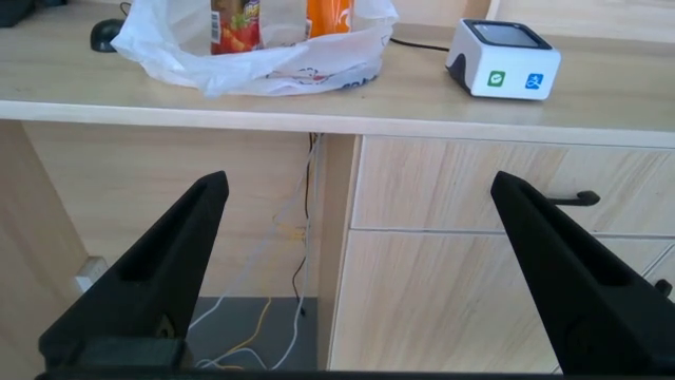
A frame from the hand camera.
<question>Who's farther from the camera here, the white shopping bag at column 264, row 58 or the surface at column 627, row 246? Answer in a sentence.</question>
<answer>Of the white shopping bag at column 264, row 58 and the surface at column 627, row 246, the more distant from the viewpoint is the surface at column 627, row 246.</answer>
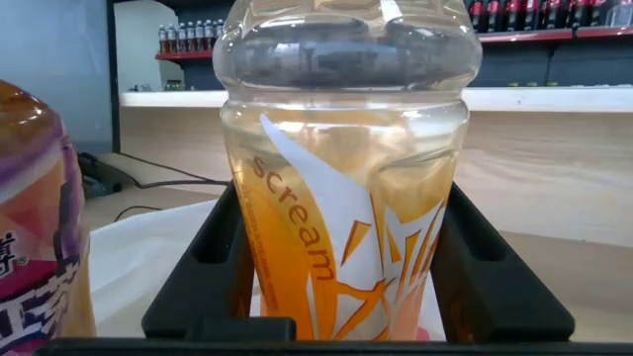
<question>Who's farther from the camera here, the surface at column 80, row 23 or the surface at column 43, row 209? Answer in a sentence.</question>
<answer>Of the surface at column 80, row 23 and the surface at column 43, row 209, the more distant from the viewpoint is the surface at column 80, row 23.</answer>
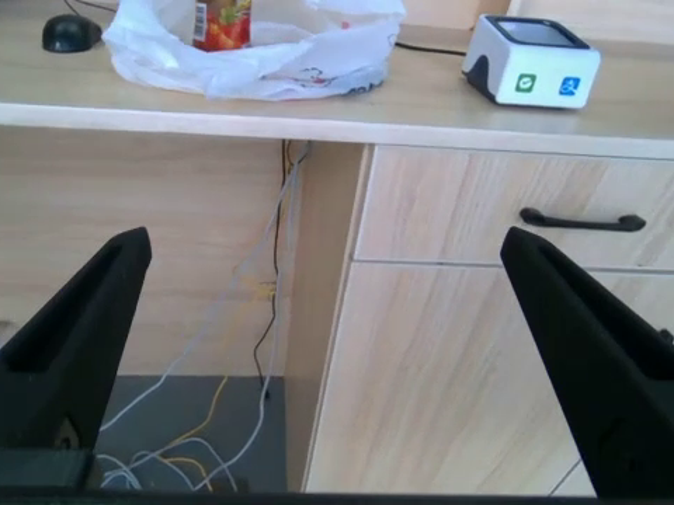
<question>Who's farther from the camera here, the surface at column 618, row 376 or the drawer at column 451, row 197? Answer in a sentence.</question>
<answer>Of the surface at column 618, row 376 and the drawer at column 451, row 197, the more distant from the viewpoint is the drawer at column 451, row 197.</answer>
